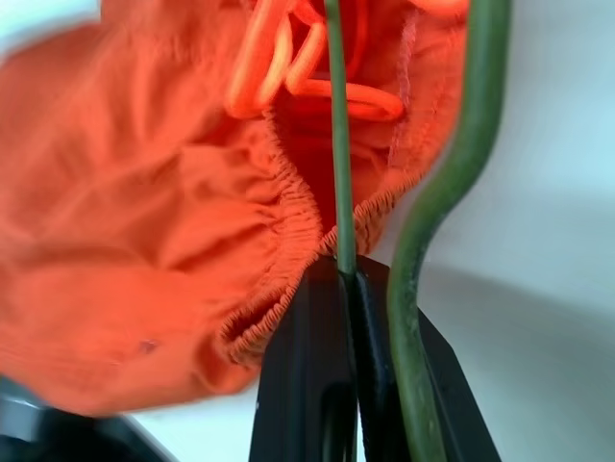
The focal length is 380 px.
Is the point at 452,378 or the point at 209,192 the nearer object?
the point at 452,378

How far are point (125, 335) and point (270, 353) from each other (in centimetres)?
11.4

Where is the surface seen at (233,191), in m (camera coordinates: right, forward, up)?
(-0.026, 0.147, 0.015)

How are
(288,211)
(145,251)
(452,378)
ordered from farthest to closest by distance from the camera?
(145,251) > (288,211) > (452,378)

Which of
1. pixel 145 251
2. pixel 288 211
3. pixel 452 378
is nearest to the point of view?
pixel 452 378

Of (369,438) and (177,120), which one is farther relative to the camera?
(177,120)

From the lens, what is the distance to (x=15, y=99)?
219 mm

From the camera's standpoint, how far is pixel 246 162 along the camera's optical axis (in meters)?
0.148

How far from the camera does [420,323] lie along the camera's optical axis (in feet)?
0.220

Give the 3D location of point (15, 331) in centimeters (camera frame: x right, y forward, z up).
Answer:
(-14.4, 18.8, -5.1)

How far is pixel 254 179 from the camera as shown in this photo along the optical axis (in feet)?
0.466

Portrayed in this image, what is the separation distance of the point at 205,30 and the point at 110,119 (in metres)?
0.064

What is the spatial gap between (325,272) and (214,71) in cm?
12.8

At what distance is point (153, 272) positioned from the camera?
0.164 meters

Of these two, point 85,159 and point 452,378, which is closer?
point 452,378

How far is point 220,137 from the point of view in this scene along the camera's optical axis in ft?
0.533

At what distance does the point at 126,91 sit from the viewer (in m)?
0.185

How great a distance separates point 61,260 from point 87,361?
5.4 centimetres

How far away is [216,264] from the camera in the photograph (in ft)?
0.477

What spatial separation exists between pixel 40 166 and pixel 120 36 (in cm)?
8.0

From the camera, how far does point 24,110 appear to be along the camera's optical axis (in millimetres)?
214

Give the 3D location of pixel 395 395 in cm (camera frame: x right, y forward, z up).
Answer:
(1.5, 6.1, -2.7)
